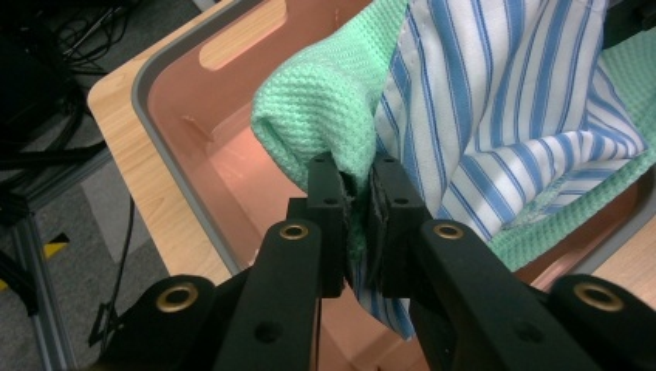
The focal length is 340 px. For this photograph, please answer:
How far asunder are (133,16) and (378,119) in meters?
1.84

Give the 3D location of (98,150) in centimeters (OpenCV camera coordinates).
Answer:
(-79.2, -12.1, 114.8)

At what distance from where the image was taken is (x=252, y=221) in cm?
26.8

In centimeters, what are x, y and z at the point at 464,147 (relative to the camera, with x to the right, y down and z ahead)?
(4.5, -1.3, 11.1)

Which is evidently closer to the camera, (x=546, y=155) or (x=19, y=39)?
(x=546, y=155)

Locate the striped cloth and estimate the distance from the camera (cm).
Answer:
(512,101), 12.3 cm

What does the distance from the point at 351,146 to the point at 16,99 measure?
5.105ft

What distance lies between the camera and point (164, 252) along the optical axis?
0.27m

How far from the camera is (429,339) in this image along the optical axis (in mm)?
74

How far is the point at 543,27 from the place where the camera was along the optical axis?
10.9 cm

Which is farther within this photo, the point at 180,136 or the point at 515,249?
the point at 180,136

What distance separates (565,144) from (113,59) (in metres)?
1.74

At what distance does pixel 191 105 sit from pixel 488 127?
235mm

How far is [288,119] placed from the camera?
0.11 metres

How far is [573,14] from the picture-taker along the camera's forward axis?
104 millimetres

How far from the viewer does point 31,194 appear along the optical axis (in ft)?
3.66

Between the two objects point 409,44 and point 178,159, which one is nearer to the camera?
point 409,44

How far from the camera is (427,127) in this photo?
0.11 metres
